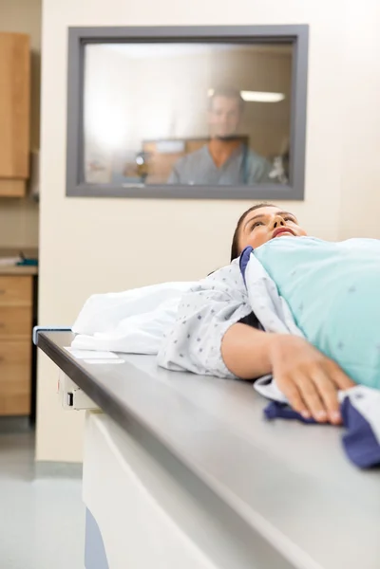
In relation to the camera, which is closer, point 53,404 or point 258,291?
point 258,291

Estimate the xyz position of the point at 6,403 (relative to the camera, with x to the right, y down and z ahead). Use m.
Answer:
(-0.99, 0.64, 4.00)

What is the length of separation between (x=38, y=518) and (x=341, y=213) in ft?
5.64

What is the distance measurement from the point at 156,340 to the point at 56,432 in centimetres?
179

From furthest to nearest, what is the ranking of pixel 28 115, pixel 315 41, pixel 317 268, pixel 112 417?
1. pixel 28 115
2. pixel 315 41
3. pixel 317 268
4. pixel 112 417

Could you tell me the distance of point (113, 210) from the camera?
10.5 feet

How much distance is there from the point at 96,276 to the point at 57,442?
76 cm

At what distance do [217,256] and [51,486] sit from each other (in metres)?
1.19

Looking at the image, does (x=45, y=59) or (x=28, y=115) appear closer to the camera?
(x=45, y=59)

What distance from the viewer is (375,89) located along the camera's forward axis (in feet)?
10.0

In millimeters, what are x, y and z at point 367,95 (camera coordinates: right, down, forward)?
(734, -785, 3070)

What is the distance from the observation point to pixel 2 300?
3951mm

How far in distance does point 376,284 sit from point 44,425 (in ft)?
7.88

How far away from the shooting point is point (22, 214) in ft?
15.3

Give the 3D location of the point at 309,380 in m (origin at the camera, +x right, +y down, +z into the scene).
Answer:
(0.16, 0.13, 1.01)

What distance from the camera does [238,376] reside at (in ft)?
4.23

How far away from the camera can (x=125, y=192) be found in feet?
10.5

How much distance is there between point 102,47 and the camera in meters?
3.24

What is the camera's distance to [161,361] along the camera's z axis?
143 centimetres

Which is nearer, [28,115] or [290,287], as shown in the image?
[290,287]

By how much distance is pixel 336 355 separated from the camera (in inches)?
43.4

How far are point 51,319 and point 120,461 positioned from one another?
81.2 inches

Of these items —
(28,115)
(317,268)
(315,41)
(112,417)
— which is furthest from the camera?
(28,115)
